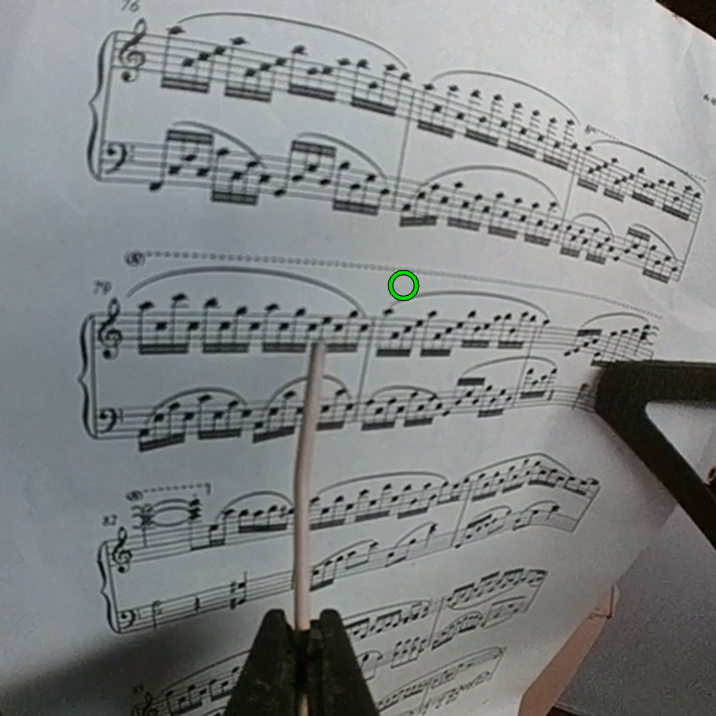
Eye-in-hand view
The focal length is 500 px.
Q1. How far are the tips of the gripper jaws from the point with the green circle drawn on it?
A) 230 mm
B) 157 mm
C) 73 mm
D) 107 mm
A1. C

